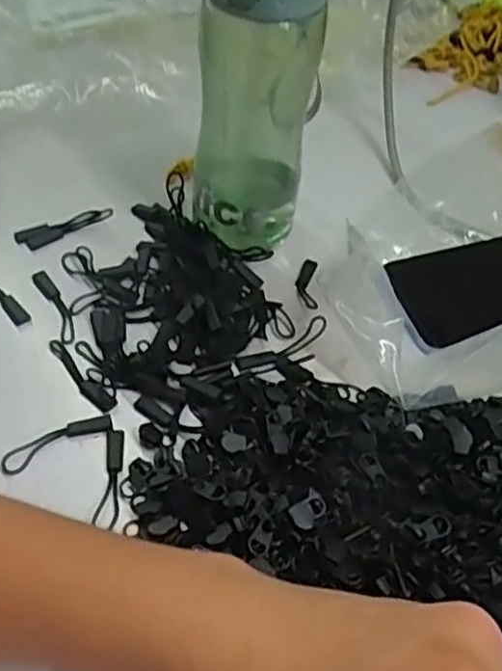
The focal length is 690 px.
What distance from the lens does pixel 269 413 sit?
37.6 cm

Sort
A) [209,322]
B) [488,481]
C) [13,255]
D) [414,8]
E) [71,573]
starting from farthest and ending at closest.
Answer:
[414,8] > [13,255] > [209,322] > [488,481] > [71,573]

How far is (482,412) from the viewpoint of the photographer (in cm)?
39.2

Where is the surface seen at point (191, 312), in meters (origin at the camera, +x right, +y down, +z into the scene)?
(-0.036, -0.014, 0.411)

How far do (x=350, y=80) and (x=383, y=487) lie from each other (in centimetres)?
41.4

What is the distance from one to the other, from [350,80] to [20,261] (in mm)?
349

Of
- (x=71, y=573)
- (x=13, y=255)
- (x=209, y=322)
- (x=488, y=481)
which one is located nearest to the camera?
(x=71, y=573)

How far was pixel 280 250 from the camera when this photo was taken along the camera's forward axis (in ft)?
1.561

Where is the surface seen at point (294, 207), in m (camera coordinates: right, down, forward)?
(0.030, -0.090, 0.482)

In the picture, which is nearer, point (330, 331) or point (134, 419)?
point (134, 419)

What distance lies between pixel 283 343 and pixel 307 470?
0.312ft

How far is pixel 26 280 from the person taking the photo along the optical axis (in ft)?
1.460

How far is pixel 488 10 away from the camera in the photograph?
0.689 m

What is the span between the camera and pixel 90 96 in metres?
0.549

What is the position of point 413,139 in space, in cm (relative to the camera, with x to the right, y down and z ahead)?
(12.9, -15.6, 54.7)

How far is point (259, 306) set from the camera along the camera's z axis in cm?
43.8

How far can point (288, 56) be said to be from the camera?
1.382 feet

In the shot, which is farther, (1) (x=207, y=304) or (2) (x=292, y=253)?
(2) (x=292, y=253)

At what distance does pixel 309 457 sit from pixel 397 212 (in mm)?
224

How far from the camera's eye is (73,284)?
44.1 cm

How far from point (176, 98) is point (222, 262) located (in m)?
0.203

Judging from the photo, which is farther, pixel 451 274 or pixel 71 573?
pixel 451 274

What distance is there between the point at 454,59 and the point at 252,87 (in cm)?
32.5
